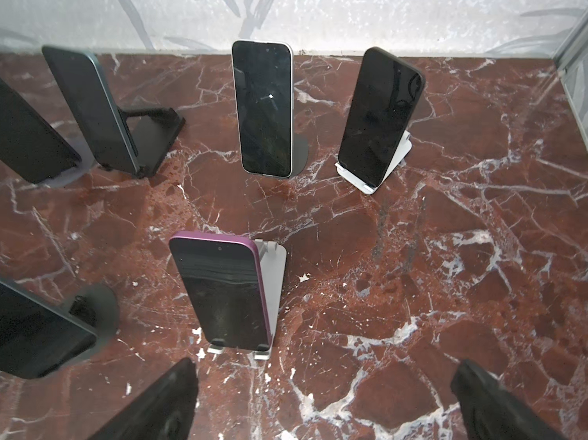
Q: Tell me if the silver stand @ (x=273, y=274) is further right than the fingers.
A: no
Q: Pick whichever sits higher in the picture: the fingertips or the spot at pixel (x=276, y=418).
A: the fingertips
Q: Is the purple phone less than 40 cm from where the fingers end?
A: yes
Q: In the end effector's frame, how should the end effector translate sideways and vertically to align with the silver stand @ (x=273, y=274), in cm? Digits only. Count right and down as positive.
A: [-5.7, 11.6]
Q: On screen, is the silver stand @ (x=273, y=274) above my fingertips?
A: yes
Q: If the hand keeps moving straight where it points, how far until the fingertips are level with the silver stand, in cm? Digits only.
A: 20.4
